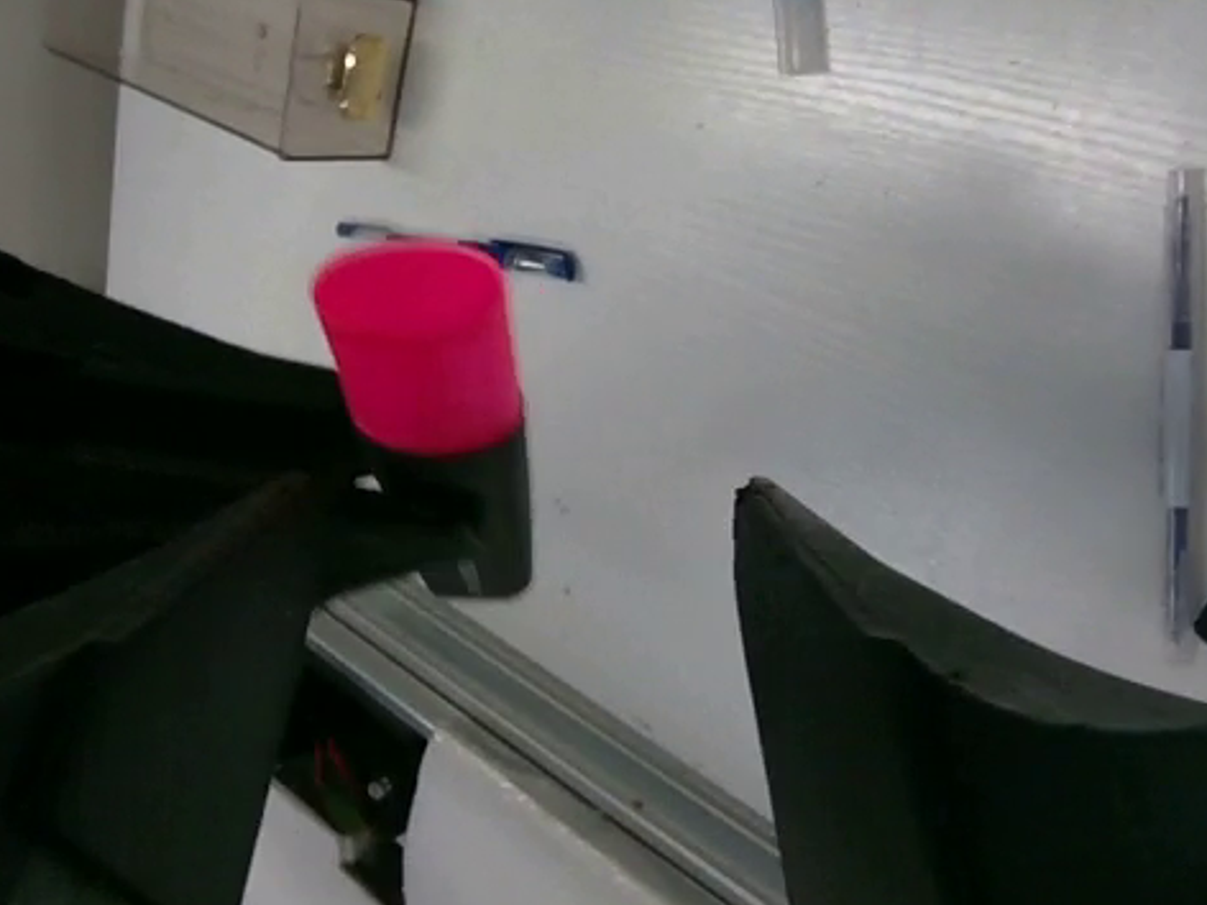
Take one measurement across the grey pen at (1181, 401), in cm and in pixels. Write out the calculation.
Physical size: about 14.6 cm
Endpoints: (1178, 640), (1184, 170)
Size in pixels = sqrt((1184 - 1178)^2 + (640 - 170)^2) = 470 px
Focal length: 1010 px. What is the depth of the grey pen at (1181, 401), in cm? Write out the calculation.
Depth = focal length * physical size / size in pixels = 1010 * 14.6 / 470 = 31.4 cm
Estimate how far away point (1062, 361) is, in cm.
32.3
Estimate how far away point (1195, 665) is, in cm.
31.2
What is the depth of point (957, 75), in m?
0.330
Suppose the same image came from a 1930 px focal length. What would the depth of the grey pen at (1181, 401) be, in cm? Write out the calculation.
Depth = focal length * physical size / size in pixels = 1930 * 14.6 / 470 = 60.0 cm
